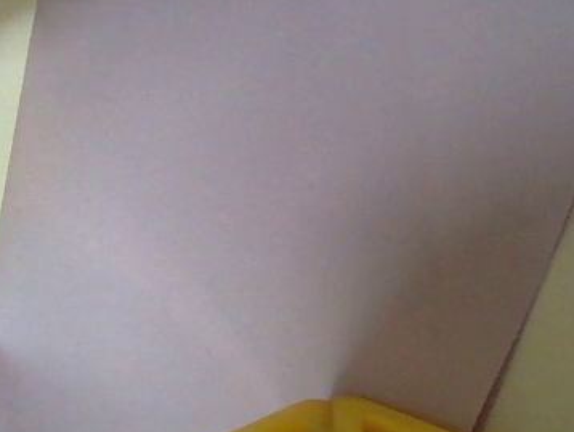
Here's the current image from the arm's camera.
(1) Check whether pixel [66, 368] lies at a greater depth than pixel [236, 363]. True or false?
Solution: true
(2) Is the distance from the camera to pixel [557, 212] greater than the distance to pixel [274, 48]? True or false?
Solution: false
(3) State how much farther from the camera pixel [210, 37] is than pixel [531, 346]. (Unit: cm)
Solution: About 2.3 cm.
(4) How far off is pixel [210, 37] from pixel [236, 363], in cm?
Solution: 5.3 cm
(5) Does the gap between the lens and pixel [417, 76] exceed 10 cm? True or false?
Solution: false
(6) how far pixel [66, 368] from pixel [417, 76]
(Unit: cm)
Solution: 9.7 cm
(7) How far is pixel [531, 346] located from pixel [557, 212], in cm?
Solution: My estimate is 1.7 cm.
